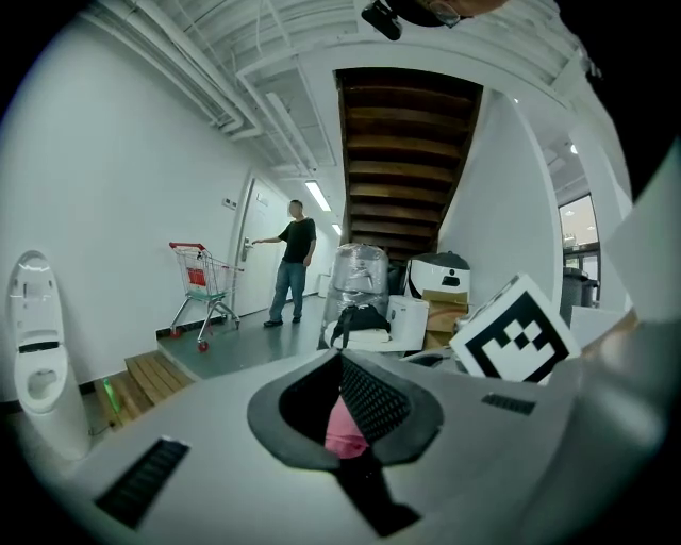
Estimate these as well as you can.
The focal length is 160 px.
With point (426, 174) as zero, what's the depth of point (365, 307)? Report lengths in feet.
-1ft.
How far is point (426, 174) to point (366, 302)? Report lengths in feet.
5ft.
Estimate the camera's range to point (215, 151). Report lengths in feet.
4ft.
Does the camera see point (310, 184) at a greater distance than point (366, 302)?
Yep.
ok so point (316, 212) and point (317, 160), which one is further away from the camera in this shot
Point (316, 212).
